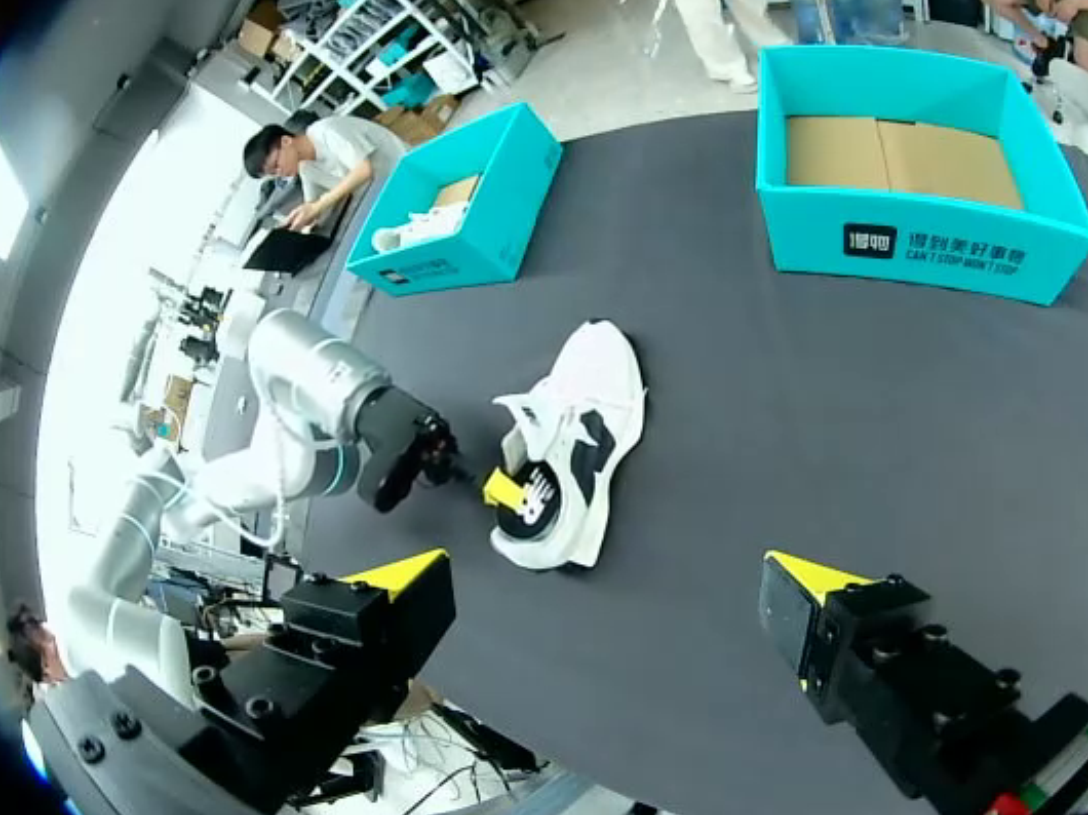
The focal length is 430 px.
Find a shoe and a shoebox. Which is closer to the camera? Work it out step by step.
Shoe: at (579, 421), depth ≈ 43.8 cm
Shoebox: at (506, 148), depth ≈ 58.5 cm
Depths: 43.8 < 58.5
Closer to the camera: shoe
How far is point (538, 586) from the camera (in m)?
0.490
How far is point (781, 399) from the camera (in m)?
0.427
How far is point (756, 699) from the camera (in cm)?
34.4
